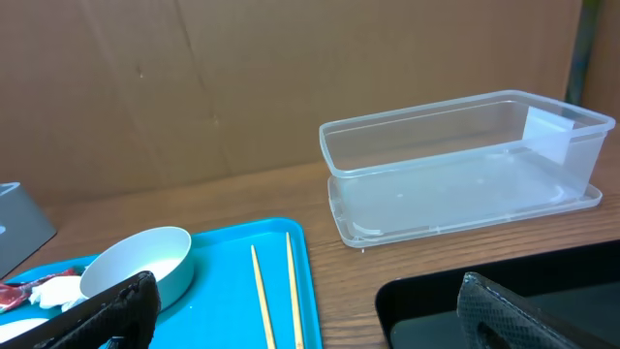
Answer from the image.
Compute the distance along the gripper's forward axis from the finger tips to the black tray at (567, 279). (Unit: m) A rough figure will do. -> 0.14 m.
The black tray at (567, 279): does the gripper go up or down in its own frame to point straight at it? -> Shift down.
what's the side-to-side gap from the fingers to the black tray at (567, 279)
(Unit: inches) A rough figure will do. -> Should be 9 in to the right.
